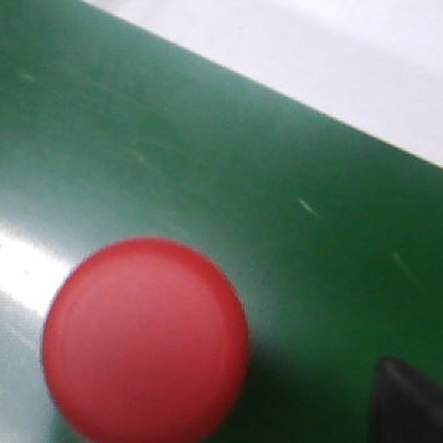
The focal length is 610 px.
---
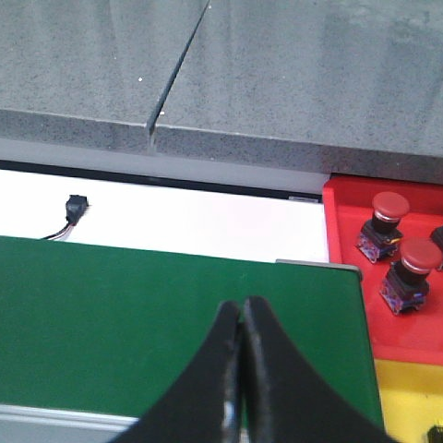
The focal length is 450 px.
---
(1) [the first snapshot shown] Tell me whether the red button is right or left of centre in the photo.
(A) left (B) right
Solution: A
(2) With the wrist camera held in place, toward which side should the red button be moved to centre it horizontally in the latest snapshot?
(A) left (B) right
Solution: A
